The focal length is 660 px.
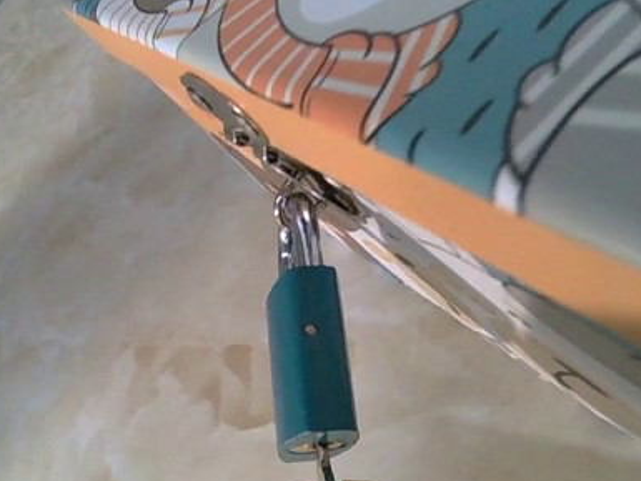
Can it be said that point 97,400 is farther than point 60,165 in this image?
No

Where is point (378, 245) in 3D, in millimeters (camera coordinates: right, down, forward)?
(10, 1, 116)

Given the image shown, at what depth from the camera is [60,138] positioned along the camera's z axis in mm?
316

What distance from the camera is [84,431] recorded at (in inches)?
7.03

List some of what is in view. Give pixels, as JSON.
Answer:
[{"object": "hasp", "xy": [243, 133]}]

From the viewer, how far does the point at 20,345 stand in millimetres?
226

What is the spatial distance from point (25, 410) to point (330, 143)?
6.97 inches

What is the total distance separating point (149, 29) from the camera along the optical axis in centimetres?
10.0

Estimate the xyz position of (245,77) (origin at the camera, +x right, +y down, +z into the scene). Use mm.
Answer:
(-8, -18, 75)

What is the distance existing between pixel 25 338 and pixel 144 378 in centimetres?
7.4

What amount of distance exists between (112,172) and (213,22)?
0.610ft

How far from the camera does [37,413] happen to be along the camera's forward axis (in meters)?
0.197

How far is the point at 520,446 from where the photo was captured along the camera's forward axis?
0.355ft

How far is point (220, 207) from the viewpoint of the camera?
0.663 feet

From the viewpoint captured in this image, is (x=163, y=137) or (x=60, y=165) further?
(x=60, y=165)

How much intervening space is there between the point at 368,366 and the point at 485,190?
0.308 ft

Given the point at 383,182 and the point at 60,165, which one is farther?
the point at 60,165

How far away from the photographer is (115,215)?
0.239 m
